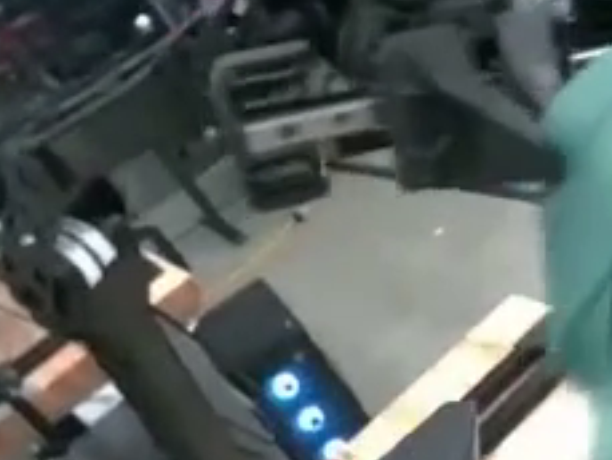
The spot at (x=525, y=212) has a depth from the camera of 319.4 centimetres.
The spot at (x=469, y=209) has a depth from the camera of 349.4 centimetres.
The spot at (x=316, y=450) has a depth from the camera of 220.0 centimetres.
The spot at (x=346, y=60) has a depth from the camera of 35.8 centimetres.
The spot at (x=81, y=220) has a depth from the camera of 61.5 centimetres.
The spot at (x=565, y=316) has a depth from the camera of 24.3 centimetres.
